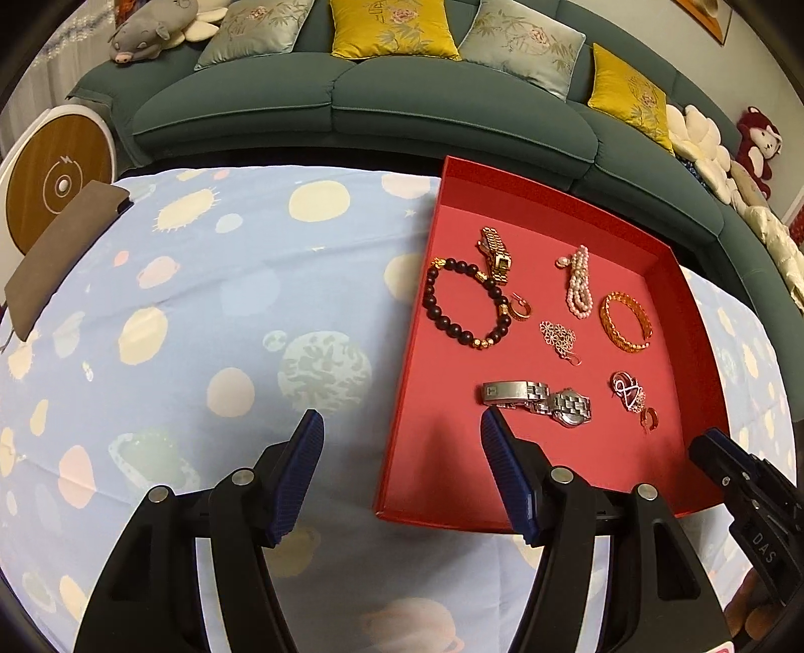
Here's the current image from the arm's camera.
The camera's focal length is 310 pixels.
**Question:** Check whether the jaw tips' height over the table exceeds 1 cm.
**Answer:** Yes

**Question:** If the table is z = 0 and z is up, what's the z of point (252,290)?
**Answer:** It's 0.0 cm up.

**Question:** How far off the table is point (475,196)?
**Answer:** It's 1.9 cm up.

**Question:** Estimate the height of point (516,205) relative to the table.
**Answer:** It's 2.2 cm up.

